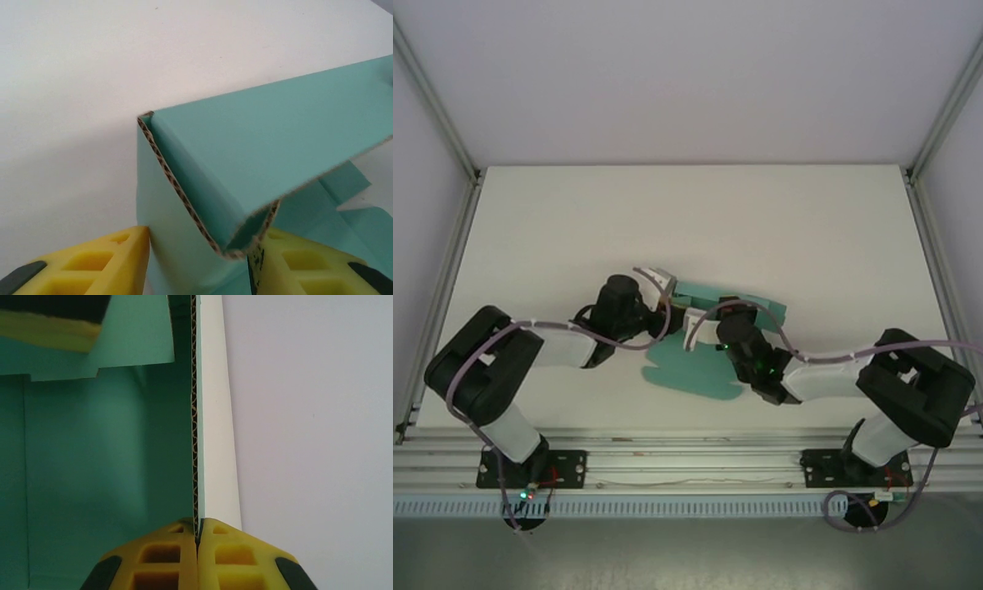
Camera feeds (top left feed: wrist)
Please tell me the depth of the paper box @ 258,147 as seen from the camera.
65 mm
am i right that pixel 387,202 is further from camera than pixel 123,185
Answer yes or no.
yes
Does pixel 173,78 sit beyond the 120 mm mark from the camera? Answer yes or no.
yes
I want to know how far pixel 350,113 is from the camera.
88 mm
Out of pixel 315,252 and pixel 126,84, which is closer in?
pixel 315,252
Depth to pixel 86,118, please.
173 mm
